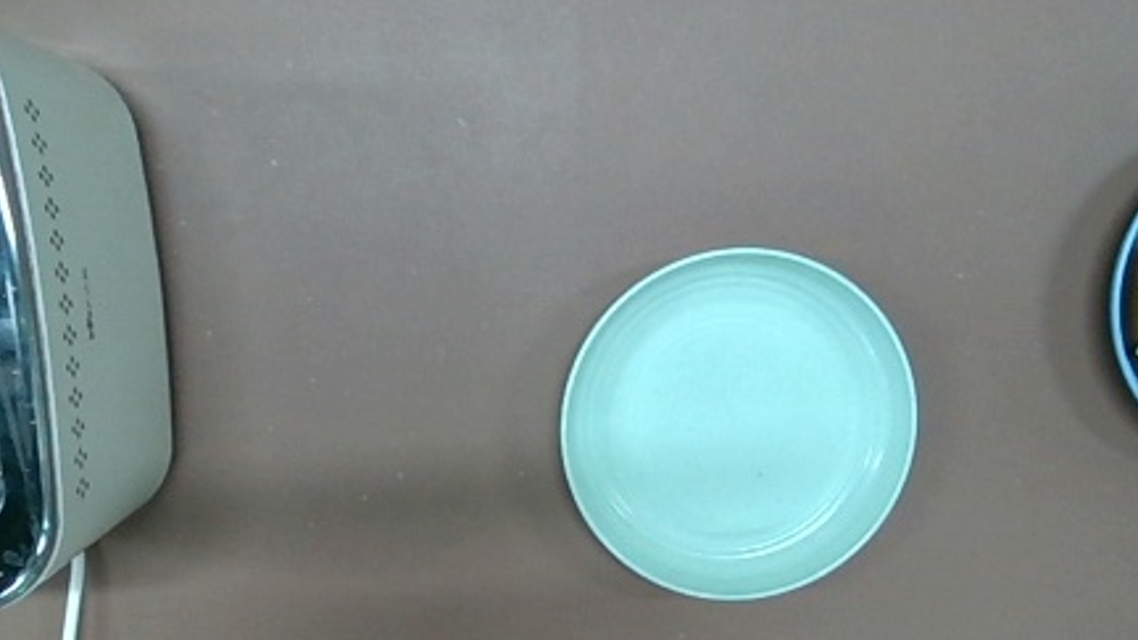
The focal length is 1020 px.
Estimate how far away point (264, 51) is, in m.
0.553
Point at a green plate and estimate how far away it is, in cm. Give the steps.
Pixel: (738, 412)
Edge pixels: (562, 424), (915, 424)
Span in the image = 915 − 562 = 353 px
Real span ≈ 19.8 cm
Distance from the camera = focal length × real span ÷ span in the image = 1020 × 19.8 ÷ 353 = 57.2 cm
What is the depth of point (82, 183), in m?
0.457
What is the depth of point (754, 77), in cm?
55.8
